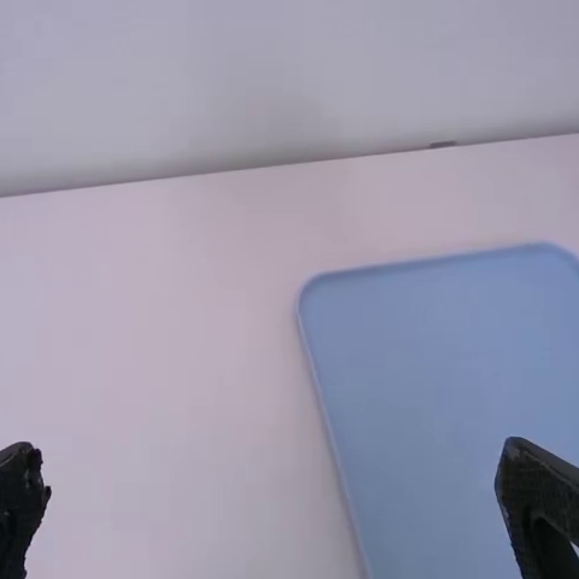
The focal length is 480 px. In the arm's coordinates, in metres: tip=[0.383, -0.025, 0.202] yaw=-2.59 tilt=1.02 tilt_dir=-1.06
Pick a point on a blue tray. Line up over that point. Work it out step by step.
Blue tray: pixel (446, 356)
Where the gripper would land: (245, 552)
Offset right in the image ≈ 0.158 m
Offset up in the image ≈ 0.138 m
Image right, in the arm's axes = (cos(yaw), sin(yaw)) = (cos(-2.59), sin(-2.59)) = (-0.852, -0.524)
Image up, in the arm's axes = (-sin(yaw), cos(yaw)) = (0.524, -0.852)
Move = offset right · image right + offset up · image up = 0.158 · (-0.852, -0.524) + 0.138 · (0.524, -0.852) = (-0.062, -0.200) m
Goal = tip + move = (0.383, -0.025) + (-0.062, -0.200) = (0.321, -0.225) m
Distance to move = √((-0.062)² + (-0.200)²) = 0.209 m
Lined up to begin with (within 0.02 m)? 0.209 ≥ 0.02, so no
